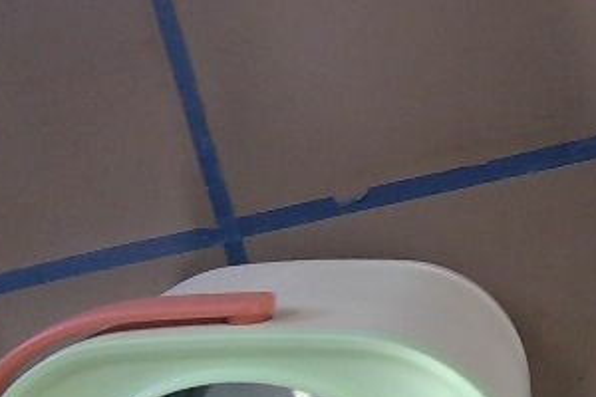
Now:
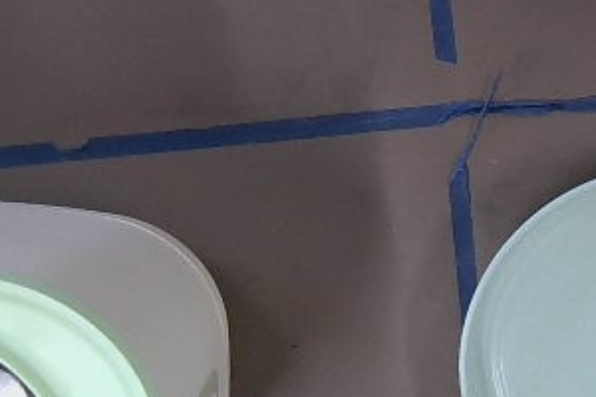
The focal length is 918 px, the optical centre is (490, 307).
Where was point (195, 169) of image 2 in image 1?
[474, 206]
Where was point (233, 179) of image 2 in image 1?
[513, 211]
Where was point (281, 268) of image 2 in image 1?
[566, 298]
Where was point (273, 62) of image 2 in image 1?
[547, 85]
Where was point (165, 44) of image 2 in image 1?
[438, 82]
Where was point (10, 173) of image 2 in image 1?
[293, 231]
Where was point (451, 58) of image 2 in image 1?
out of view
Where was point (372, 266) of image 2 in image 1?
out of view
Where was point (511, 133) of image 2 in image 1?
out of view
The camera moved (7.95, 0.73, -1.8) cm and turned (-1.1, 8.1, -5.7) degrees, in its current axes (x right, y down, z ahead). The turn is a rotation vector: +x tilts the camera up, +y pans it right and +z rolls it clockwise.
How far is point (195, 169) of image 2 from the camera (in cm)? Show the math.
Match in image 1: (474, 206)
Lens distortion: small
Without the rotation = (474, 206) rotated by (1.1, -8.1, 5.7) degrees = (354, 179)
Shift in x = 354 − 195 = 159 px
Pixels from centre = 354 − 490 = -136 px
Depth = (focal length × move right − pixels from centre × move ahead) / shift = (918 × 7.95 − (-136) × (-1.8)) / 159 = (7298.1 − 244.8) / 159 = 7053.3 / 159 = 44.4 cm
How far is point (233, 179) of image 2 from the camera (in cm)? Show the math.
Match in image 1: (513, 211)
Lens distortion: small
Without the rotation = (513, 211) rotated by (1.1, -8.1, 5.7) degrees = (393, 189)
Shift in x = 393 − 233 = 160 px
Pixels from centre = 393 − 490 = -97 px
Depth = (focal length × move right − pixels from centre × move ahead) / shift = (918 × 7.95 − (-97) × (-1.8)) / 160 = (7298.1 − 174.6) / 160 = 7123.5 / 160 = 44.5 cm
